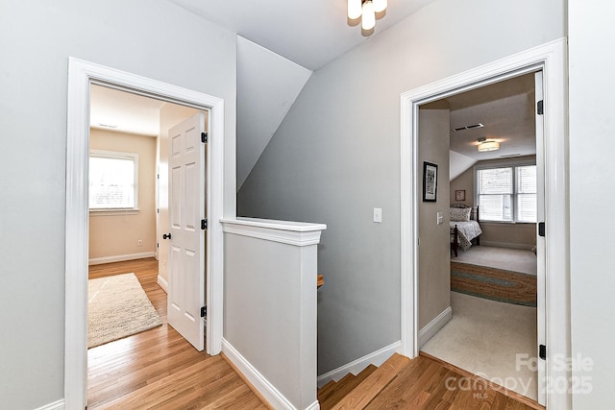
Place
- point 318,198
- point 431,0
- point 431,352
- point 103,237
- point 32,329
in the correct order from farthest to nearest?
point 103,237, point 318,198, point 431,352, point 431,0, point 32,329

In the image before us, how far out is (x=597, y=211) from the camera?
1164 mm

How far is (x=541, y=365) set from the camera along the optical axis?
153 cm

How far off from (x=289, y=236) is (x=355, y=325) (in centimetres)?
147

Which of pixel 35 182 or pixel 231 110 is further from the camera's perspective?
pixel 231 110

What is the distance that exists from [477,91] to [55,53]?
12.1 ft

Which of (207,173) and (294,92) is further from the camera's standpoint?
(294,92)

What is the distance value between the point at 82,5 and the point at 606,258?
124 inches

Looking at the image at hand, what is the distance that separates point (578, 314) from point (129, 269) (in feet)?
18.9

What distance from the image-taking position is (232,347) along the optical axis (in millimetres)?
2033

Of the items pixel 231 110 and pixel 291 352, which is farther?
pixel 231 110

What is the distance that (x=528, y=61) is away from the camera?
1472mm

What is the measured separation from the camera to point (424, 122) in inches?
98.8

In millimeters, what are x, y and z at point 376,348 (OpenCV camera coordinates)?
(605, 1260, 2250)

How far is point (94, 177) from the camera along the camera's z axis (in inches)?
195

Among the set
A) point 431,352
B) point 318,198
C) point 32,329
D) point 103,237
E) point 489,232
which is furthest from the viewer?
point 489,232

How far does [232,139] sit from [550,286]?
7.96 ft

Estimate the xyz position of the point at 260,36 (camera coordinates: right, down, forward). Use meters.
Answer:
(-0.43, -1.55, 2.35)

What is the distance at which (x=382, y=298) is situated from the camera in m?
2.20

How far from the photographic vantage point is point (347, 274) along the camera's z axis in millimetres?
2531

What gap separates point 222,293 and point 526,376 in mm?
2375

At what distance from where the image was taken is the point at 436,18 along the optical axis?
6.08ft

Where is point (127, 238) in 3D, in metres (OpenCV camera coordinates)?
(-3.77, 0.70, 5.36)
